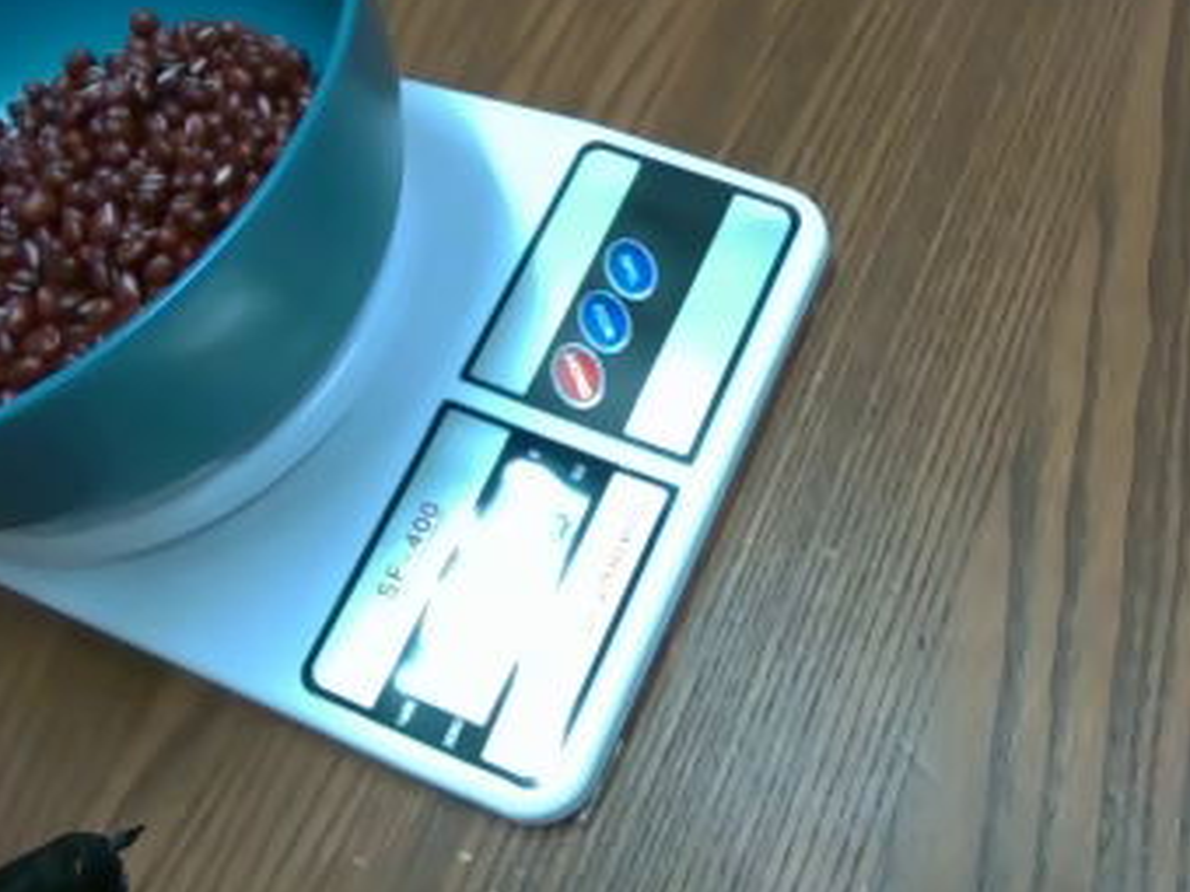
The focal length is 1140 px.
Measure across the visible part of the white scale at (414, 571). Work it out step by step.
Physical span ≈ 15.1 cm
Edge pixels: (250, 699), (517, 105)
Apparent span = √((517 − 250)² + (699 − 105)²) = 651 px
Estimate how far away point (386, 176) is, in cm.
21.4
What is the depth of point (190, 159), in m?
0.241
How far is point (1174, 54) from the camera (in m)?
0.278
